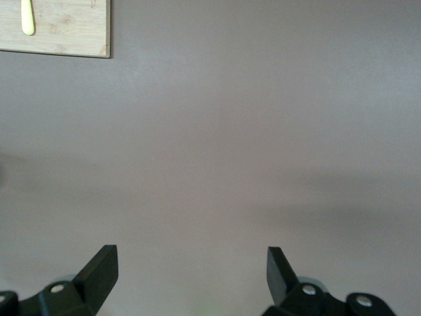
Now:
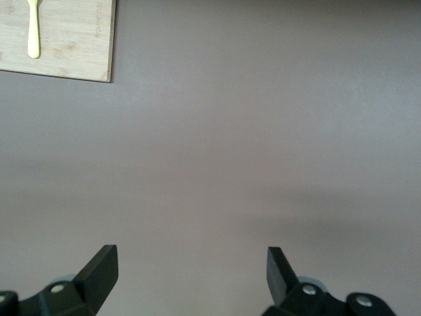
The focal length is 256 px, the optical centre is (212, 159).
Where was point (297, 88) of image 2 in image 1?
[312, 54]
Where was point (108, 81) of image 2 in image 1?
[108, 56]
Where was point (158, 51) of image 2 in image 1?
[158, 21]
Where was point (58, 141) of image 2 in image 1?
[61, 123]
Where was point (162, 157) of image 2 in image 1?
[168, 135]
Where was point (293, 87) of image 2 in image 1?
[307, 54]
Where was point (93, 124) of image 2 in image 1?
[95, 104]
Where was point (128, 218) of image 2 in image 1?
[136, 201]
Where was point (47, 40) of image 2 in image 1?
[40, 14]
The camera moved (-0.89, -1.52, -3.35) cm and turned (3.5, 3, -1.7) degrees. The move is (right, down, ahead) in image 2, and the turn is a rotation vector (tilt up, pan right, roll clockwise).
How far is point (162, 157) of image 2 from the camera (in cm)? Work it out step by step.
Match in image 1: (168, 135)
Lens distortion: small
Without the rotation = (168, 135) rotated by (-3.5, -3, 1.7) degrees = (155, 149)
Disparity in y = 149 - 157 = -8 px, too small to triangulate
Depth by eye ≈ 57.3 cm
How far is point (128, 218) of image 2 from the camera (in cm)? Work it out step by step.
Match in image 1: (136, 201)
Lens distortion: small
Without the rotation = (136, 201) rotated by (-3.5, -3, 1.7) degrees = (119, 216)
Disparity in x = 119 - 128 = -9 px, too small to triangulate
Depth by eye ≈ 59.7 cm
